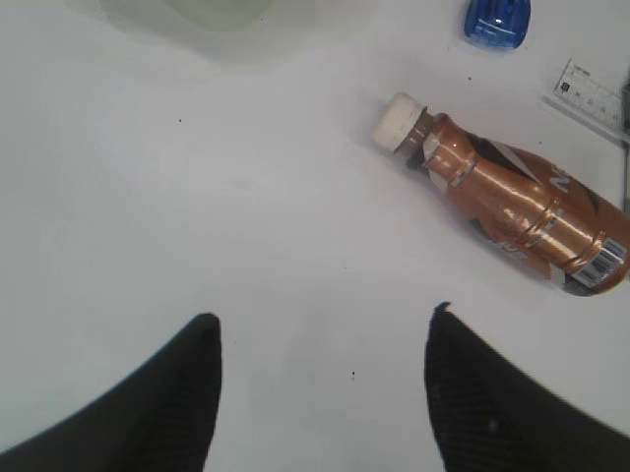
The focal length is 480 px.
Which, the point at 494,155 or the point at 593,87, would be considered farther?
the point at 593,87

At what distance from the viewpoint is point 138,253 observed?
0.292 meters

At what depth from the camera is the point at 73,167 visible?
0.288m

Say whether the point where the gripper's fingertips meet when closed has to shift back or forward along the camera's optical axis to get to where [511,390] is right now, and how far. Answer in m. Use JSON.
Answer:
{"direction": "back", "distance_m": 0.038}

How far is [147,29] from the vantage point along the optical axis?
0.962 feet

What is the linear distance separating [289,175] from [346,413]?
154mm

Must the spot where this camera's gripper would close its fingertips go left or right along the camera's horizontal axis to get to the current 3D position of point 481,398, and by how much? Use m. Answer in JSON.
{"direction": "right", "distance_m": 0.027}

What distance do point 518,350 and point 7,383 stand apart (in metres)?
0.313

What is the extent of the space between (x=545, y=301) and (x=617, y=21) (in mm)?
196

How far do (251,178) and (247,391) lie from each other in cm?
13.1

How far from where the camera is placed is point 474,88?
1.041 feet

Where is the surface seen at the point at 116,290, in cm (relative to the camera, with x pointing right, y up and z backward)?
(-11.8, -4.2, -29.0)

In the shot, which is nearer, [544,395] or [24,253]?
[544,395]

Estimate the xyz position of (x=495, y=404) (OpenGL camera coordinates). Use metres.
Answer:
(0.029, -0.030, -0.080)

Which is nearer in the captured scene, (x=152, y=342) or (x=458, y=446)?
(x=458, y=446)

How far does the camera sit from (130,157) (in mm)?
291

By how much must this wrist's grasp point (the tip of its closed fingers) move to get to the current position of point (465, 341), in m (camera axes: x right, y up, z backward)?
(0.029, 0.007, 0.020)

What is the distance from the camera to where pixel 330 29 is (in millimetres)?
307

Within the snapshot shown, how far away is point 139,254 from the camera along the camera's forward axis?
0.292 metres

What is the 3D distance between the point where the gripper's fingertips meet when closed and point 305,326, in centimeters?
18.6

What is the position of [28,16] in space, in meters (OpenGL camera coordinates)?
(-0.168, 0.119, -0.285)

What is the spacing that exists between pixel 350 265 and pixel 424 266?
0.048 meters

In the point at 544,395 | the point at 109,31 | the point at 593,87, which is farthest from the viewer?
the point at 593,87

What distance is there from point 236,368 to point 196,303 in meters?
0.047

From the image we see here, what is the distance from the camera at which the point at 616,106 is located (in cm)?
32.3

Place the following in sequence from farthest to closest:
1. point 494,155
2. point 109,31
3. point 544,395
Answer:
point 109,31
point 494,155
point 544,395

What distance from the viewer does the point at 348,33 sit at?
308 millimetres
